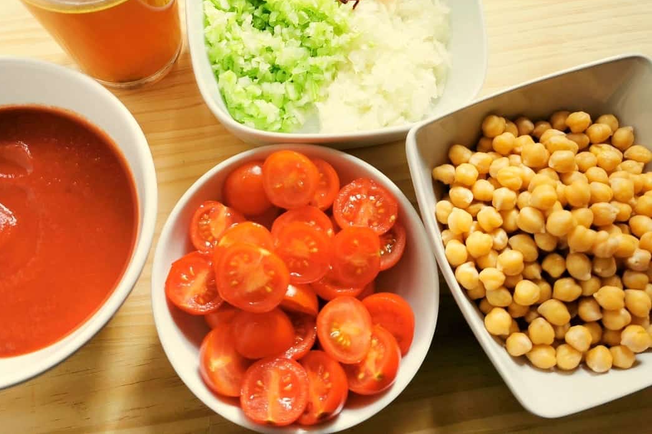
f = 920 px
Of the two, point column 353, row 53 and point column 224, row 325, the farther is point column 353, row 53.
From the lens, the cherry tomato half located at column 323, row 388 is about 37 cm away.
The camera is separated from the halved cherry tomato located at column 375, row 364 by 37 cm.
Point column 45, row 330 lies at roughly 37 cm from the camera.
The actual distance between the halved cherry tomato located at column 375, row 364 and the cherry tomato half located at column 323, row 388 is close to 2 cm.
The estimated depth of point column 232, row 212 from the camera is 41 cm.
